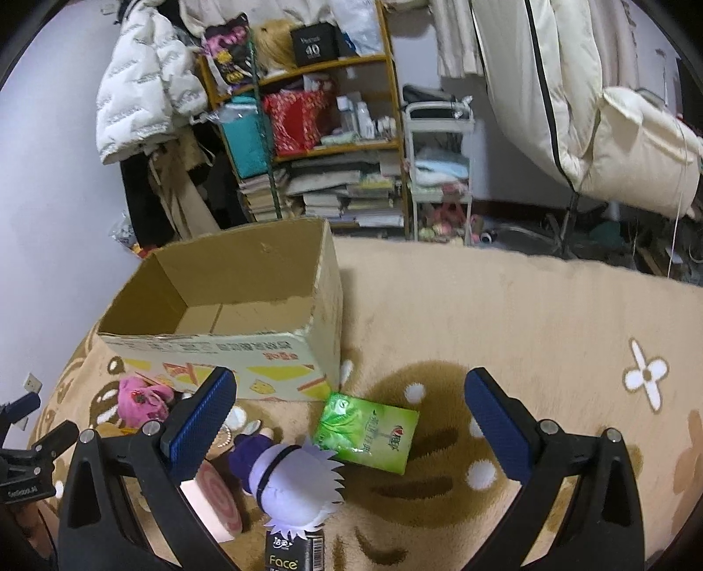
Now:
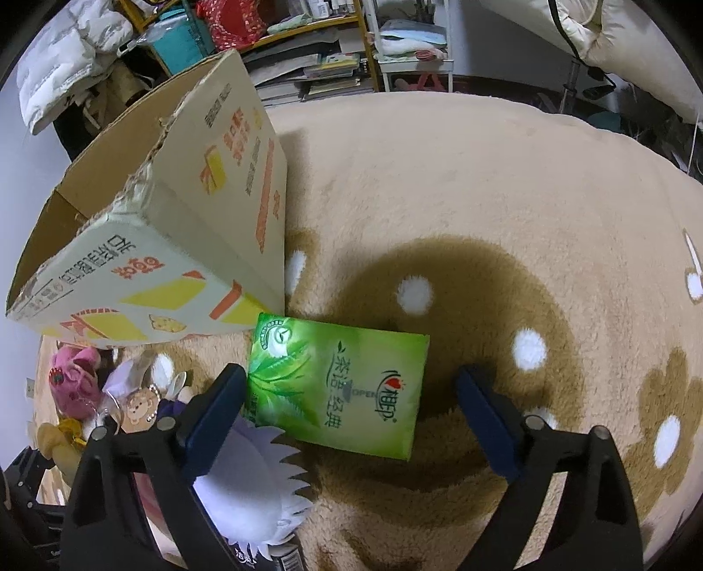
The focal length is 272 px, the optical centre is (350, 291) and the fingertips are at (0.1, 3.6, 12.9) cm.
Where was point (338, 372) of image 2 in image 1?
[371, 424]
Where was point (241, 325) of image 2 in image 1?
[311, 397]
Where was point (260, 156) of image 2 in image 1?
[335, 298]
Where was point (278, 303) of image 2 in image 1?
[336, 388]
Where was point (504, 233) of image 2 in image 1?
[473, 360]
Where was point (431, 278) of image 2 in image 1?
[425, 384]
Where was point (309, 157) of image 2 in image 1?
[358, 296]
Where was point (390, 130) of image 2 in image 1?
[414, 281]
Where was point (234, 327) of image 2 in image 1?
[305, 398]
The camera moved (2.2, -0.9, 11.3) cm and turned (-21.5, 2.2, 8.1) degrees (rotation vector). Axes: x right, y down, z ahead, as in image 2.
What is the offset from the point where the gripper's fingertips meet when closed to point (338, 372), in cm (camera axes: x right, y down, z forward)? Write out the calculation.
Match in image 1: (371, 424)
Lens distortion: too large to triangulate
Depth ≈ 10.4 cm
Right of the camera = (x - centre x) × depth / focal length = (338 - 350) × 10.4 / 272 = -0.5 cm
Down from the camera = (y - centre y) × depth / focal length = (372 - 291) × 10.4 / 272 = 3.1 cm
Offset = (right, down, depth) - fingertips = (-0.5, 3.1, 10.4) - (0.1, 3.6, 12.9) = (-0.6, -0.5, -2.5) cm
Between the fingers? maybe
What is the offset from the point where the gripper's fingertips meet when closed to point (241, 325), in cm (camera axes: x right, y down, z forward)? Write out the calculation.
Match in image 1: (311, 397)
Lens distortion: small
Corrected for the turn = (311, 397) rotated by (21.5, -2.2, -8.1) degrees = (311, 295)
Parallax in x = 311 - 241 = 70 px
Pixels from centre = 311 - 350 = -39 px
Depth = (focal length × move right - pixels from centre × move ahead) / parallax = (272 × 2.2 - (-39) × 11.3) / 70 = (598.4 - (-440.7)) / 70 = 1039.1 / 70 = 14.8 cm
Right of the camera ≈ -6.4 cm
Down from the camera ≈ 2.0 cm
Offset = (right, down, depth) - fingertips = (-6.4, 2.0, 14.8) - (0.1, 3.6, 12.9) = (-6.5, -1.6, 1.9) cm
Between the fingers? no
